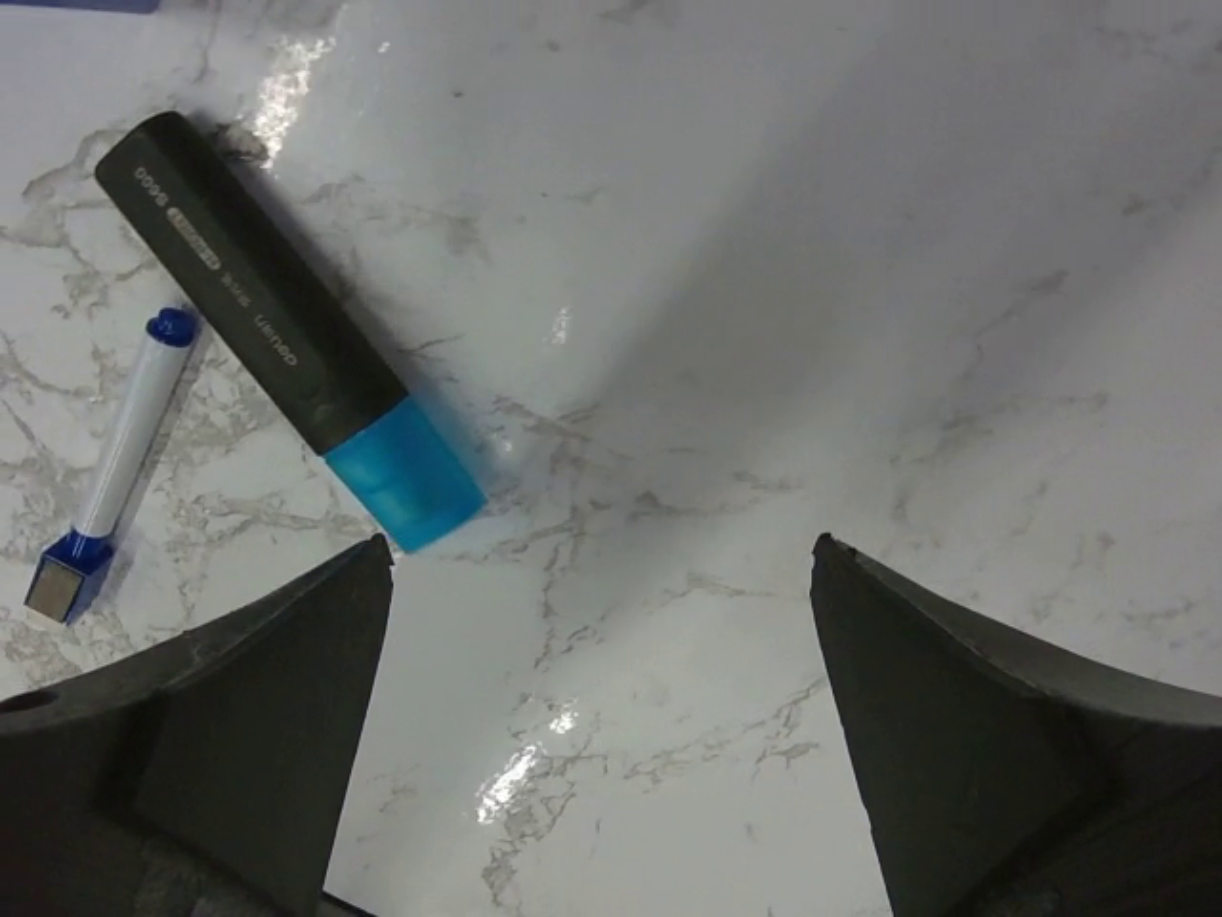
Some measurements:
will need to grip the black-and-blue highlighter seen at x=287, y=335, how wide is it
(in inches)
1.0 in
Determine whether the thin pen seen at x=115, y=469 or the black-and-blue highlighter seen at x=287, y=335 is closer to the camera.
The black-and-blue highlighter
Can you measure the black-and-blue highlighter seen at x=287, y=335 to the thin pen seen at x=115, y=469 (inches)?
2.8 in
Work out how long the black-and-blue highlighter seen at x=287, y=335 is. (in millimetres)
104 mm
